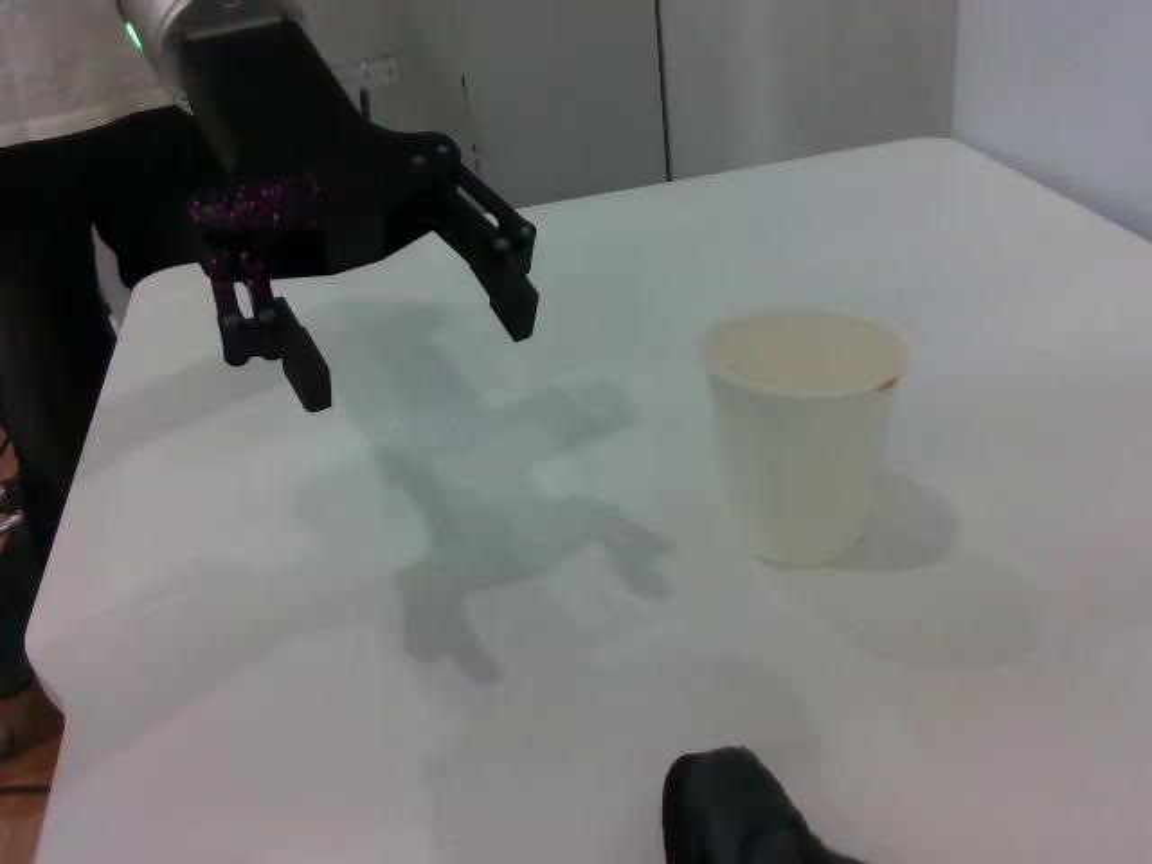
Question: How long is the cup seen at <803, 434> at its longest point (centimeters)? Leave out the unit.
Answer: 10.1

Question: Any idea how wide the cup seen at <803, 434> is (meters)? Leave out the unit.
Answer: 0.061

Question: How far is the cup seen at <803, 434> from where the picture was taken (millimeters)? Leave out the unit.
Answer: 385

